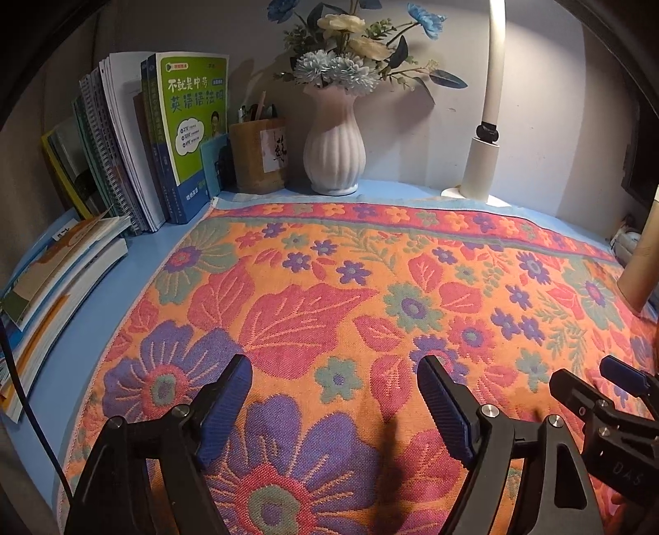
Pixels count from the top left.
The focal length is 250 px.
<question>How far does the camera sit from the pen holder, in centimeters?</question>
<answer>33.8 cm</answer>
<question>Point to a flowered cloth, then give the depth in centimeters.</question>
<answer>(x=350, y=296), 19.4 cm</answer>
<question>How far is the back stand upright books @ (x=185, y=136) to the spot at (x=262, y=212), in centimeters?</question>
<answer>17.3 cm</answer>
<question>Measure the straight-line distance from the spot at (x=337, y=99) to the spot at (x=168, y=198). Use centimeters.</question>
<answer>27.1 cm</answer>
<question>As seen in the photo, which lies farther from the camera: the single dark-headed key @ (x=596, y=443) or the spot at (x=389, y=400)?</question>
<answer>not visible</answer>
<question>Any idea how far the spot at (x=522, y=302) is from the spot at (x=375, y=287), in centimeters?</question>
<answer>14.4 cm</answer>
